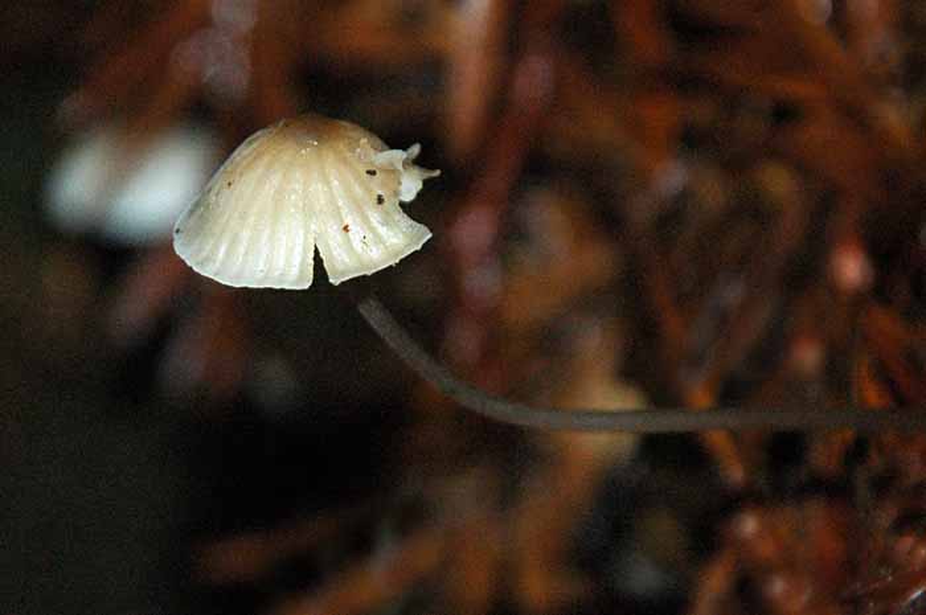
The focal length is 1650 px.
Work out how far the white mushroom cap located at (303, 208) is from the camera's viewpoint. In meters, please. A rough figure will do.

0.08 meters

